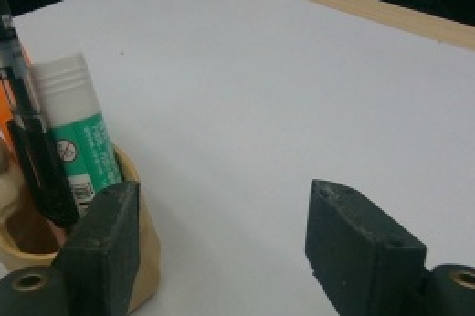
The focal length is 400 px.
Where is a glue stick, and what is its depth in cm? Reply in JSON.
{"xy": [64, 90], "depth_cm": 15.9}
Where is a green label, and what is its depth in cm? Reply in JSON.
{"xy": [83, 147], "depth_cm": 16.5}
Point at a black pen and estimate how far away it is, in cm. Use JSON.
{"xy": [31, 143], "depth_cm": 15.5}
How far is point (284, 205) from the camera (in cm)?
25.1
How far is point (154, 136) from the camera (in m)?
0.309
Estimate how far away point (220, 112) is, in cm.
32.4
